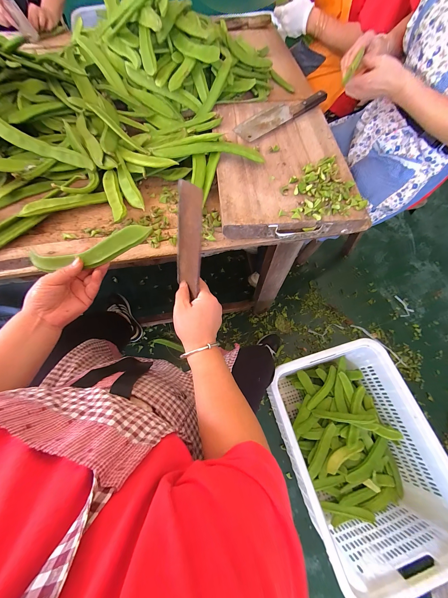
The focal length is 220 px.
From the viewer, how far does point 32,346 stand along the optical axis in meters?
0.33

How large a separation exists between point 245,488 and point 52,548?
14.9cm

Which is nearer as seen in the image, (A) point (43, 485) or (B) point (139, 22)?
(A) point (43, 485)

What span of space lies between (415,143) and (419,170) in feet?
0.26

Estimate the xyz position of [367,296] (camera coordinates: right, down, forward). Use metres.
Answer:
(0.809, -0.016, 1.253)

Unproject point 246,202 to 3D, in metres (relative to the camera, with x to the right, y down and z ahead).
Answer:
(0.049, -0.210, 0.485)

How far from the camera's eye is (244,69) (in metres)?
0.69

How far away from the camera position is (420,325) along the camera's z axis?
119.3cm

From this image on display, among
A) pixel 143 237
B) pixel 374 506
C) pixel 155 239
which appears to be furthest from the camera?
pixel 374 506

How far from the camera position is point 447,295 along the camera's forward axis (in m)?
1.28

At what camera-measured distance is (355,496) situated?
82.2cm

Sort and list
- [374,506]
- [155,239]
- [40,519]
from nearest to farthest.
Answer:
1. [40,519]
2. [155,239]
3. [374,506]

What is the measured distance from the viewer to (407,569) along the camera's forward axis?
0.60m

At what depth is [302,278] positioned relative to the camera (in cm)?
128.5

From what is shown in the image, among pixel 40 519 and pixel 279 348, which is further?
pixel 279 348

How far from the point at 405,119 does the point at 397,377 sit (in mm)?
784

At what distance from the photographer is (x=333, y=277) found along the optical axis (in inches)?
52.37

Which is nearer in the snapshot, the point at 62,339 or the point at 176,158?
the point at 176,158

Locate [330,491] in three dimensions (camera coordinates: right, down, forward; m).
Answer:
(0.396, 0.711, 0.822)

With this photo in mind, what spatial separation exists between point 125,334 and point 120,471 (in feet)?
2.80

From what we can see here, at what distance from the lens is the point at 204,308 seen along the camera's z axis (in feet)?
1.08

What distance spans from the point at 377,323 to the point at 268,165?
1.05 m

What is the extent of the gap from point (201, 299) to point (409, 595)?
2.979 feet
